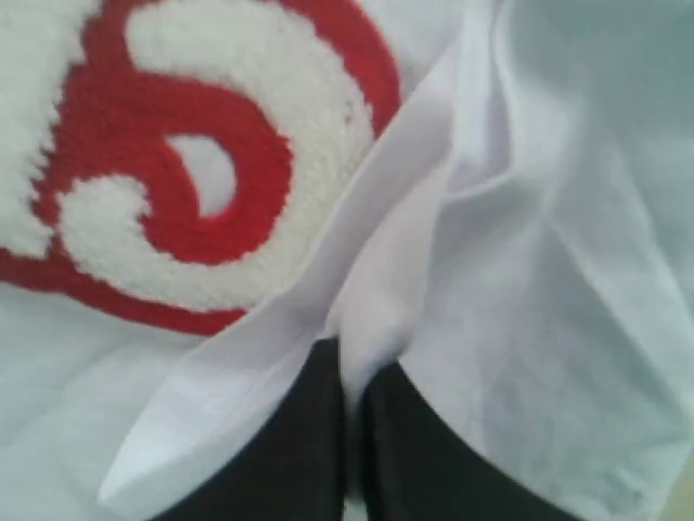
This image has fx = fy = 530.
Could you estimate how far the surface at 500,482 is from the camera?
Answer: about 0.066 m
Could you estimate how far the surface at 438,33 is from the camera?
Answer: about 0.126 m
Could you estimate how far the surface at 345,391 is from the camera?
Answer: about 0.099 m
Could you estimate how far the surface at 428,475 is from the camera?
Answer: about 0.067 m
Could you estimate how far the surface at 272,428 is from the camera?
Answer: about 0.081 m
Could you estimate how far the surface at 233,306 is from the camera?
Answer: about 0.149 m
